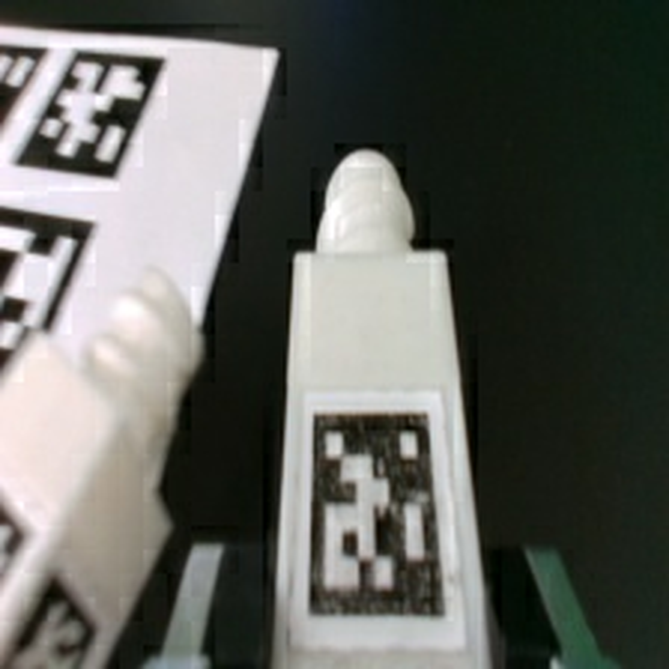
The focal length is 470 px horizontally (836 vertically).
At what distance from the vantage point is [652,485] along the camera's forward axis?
124 mm

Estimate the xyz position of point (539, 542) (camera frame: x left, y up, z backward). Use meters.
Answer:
(-0.051, -0.030, -0.120)

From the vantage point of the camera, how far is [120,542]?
10.9 cm

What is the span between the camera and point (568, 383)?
13.6 centimetres

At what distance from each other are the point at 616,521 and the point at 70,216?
0.615 feet

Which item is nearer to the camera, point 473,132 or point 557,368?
point 557,368

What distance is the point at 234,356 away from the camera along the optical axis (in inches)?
5.83

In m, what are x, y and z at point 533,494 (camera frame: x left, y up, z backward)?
(-0.051, -0.024, -0.125)

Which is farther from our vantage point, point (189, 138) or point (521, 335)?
point (189, 138)

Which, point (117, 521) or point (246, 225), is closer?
point (117, 521)

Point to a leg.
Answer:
[374,419]

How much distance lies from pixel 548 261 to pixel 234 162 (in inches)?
4.53

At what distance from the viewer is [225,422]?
0.457ft

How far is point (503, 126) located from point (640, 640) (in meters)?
0.111

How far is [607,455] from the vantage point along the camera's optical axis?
128 millimetres

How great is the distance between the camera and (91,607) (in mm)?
105

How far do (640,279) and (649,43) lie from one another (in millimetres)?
81

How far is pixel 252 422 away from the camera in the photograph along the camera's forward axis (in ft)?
0.455
